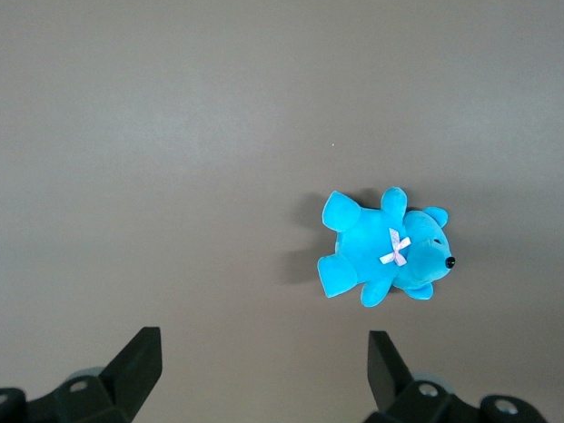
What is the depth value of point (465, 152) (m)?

From where the picture was taken, point (465, 152) is about 0.515 m away.

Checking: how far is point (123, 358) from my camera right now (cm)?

Point (123, 358) appears at a camera distance of 11.8 cm.

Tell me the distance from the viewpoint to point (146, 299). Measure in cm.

The distance between the lens and point (146, 299) is 58.8 cm.

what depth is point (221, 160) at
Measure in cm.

The camera sees point (221, 160) at a depth of 54.2 cm.

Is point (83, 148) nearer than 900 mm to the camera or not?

yes

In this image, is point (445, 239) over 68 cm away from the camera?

no

